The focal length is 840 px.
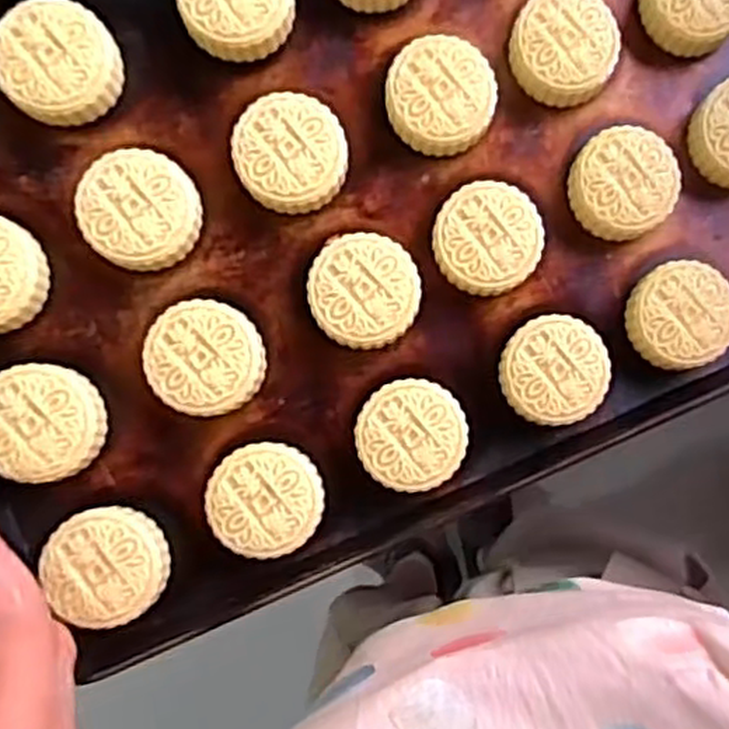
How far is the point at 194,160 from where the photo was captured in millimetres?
548

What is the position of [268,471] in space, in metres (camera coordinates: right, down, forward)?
(-0.053, 0.063, 0.502)

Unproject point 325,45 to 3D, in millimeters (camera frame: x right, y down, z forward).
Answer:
(-20, -198, 546)

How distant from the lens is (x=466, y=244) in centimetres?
50.9

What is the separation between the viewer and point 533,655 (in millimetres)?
333

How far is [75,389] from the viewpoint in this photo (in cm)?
51.4

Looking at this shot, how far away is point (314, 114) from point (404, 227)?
0.277 feet

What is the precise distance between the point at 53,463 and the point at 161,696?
1092mm

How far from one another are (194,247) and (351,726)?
0.317 meters

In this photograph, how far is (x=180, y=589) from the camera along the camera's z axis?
52.8cm

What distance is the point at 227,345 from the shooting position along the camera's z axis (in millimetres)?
508

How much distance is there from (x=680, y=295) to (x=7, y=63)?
414mm

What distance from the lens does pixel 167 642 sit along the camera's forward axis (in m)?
0.503

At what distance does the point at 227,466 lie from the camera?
50.5cm

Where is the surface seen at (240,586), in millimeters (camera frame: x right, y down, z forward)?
(-71, 134, 515)

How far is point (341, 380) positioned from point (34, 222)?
0.202m

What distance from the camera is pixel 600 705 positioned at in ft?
0.992

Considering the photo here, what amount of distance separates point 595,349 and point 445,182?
5.65 inches
